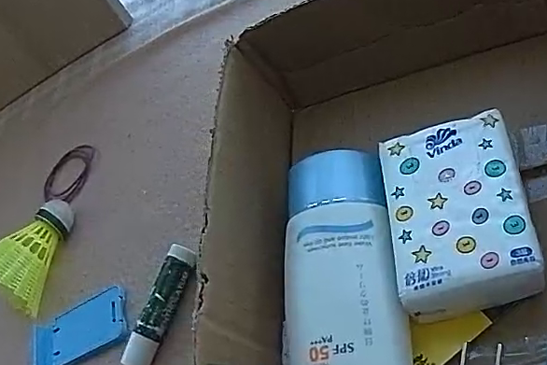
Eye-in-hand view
Prompt: The white AQUA sunscreen bottle at <341, 329> is not as close as the yellow shuttlecock to which side edge of the photo, right or left?
Response: left

Prompt: Which half of a non-mirrored copy of this photo contains the yellow shuttlecock, right or left?
Response: left

Prompt: Told to pick the object farther right in the photo, which should the robot choose: the white AQUA sunscreen bottle at <341, 329> or the green lip balm tube?
Response: the white AQUA sunscreen bottle

Prompt: To slide the green lip balm tube away from the centre of the photo, which side of it should I push, left or right?
Response: right

Prompt: If air were blown at the tissue pack from the outside inward toward the photo's middle, which way would the tissue pack be pushed, left or right?
Response: left

